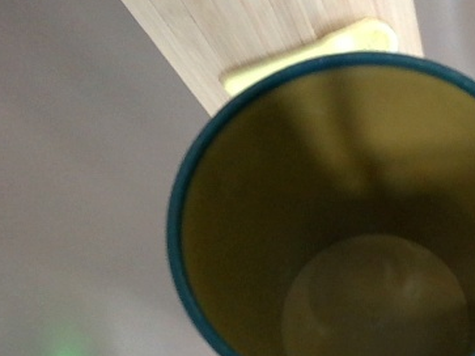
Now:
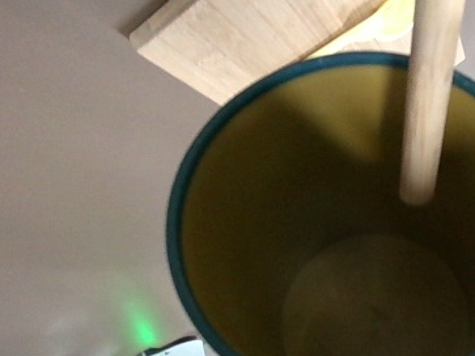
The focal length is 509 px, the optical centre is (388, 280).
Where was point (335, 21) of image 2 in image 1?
[307, 27]
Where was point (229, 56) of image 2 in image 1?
[200, 27]
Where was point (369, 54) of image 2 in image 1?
moved
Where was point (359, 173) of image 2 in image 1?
moved
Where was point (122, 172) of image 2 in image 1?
[73, 131]
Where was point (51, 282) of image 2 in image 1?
out of view
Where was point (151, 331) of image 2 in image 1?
out of view
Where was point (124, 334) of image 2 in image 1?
out of view
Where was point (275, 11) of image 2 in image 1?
out of view
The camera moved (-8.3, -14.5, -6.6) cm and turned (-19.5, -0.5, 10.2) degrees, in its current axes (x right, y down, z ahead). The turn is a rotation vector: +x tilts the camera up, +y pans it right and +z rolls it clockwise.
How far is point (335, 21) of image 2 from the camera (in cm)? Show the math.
Same point in image 1: (307, 27)
Lens distortion: small
Corrected for the turn = (307, 27) rotated by (19.5, 0.5, -10.2) degrees = (216, -217)
Shift in y = -217 − 21 = -238 px
Pixels from centre = -217 − 280 = -497 px
Depth = (focal length × move down − pixels from centre × move ahead) / shift = (509 × (-14.5) − (-497) × (-6.6)) / (-238) = (-7380.5 − 3280.2) / (-238) = -10660.7 / (-238) = 44.8 cm
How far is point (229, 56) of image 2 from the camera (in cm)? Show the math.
Same point in image 1: (200, 27)
Lens distortion: small
Corrected for the turn = (200, 27) rotated by (19.5, 0.5, -10.2) degrees = (85, -189)
Shift in y = -189 − 56 = -245 px
Pixels from centre = -189 − 280 = -469 px
Depth = (focal length × move down − pixels from centre × move ahead) / shift = (509 × (-14.5) − (-469) × (-6.6)) / (-245) = (-7380.5 − 3095.4) / (-245) = -10475.9 / (-245) = 42.8 cm
